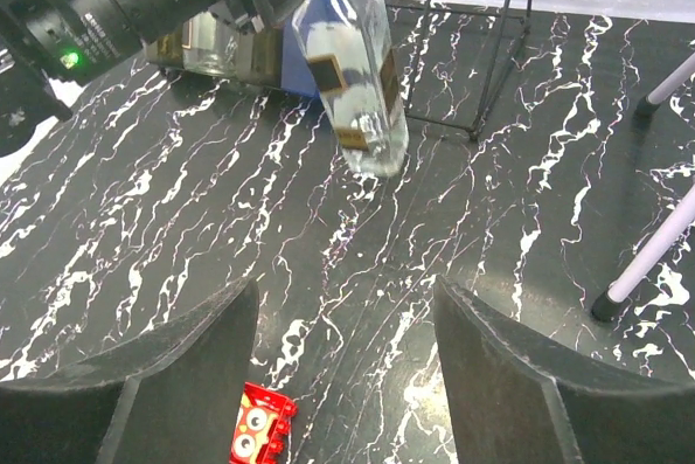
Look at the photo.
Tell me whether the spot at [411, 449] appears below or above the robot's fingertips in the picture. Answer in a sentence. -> The spot at [411, 449] appears below the robot's fingertips in the picture.
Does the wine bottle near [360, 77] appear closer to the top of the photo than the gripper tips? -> Yes.
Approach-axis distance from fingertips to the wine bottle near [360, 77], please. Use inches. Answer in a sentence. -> Along where the gripper points, the separation between its tips and the wine bottle near [360, 77] is 10.8 inches.
